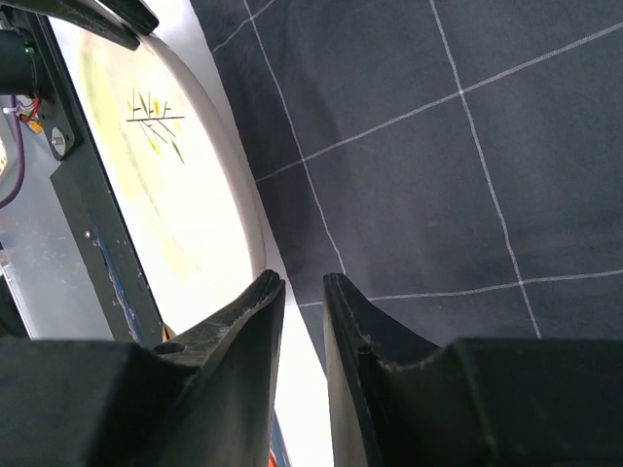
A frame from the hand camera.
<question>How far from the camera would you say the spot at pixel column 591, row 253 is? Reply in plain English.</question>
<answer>0.150 m or so.</answer>
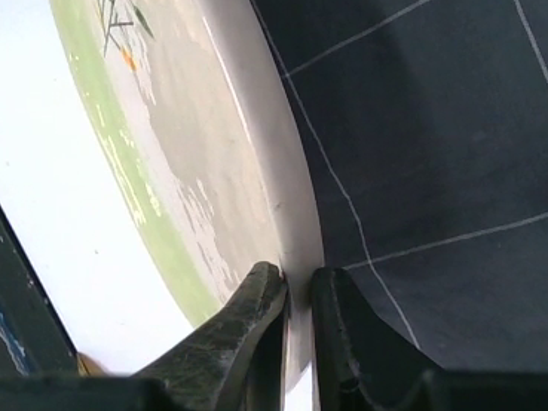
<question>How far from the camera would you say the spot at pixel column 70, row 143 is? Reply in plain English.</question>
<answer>0.340 m or so.</answer>
